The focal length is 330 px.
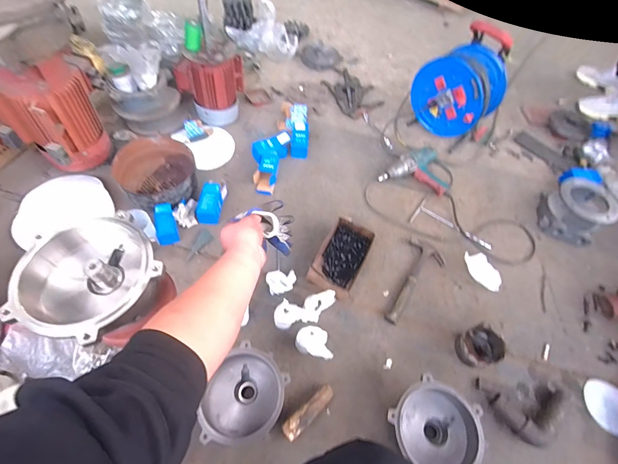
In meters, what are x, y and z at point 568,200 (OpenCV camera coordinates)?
(0.878, -0.107, 1.110)

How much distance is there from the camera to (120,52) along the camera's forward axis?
1.451 m

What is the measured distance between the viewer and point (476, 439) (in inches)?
28.26

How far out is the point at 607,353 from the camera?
3.121 feet

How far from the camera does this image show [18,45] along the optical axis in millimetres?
798

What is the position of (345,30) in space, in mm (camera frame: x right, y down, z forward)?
(221, -1207, 1960)

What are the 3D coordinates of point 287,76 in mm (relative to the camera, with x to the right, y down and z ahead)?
(-110, -778, 1646)

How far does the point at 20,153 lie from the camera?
3.737ft

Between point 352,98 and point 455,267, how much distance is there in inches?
35.58

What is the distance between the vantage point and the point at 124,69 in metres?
1.120

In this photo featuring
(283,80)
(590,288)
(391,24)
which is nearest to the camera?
(590,288)

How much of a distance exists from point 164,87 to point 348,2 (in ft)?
5.227

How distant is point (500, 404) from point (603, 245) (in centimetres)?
91.3

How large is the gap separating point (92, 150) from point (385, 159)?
1.049 m

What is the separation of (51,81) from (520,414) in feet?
5.001

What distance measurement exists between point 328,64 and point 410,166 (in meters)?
0.793

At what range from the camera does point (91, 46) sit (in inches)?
55.18

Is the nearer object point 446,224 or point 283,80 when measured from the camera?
point 446,224

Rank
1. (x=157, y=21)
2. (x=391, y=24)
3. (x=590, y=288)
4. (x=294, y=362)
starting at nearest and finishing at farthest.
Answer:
(x=294, y=362) → (x=590, y=288) → (x=157, y=21) → (x=391, y=24)

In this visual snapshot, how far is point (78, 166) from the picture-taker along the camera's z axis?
43.60 inches

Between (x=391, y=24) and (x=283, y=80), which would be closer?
(x=283, y=80)

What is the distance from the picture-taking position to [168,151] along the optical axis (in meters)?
1.166

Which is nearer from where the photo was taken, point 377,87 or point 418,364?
point 418,364
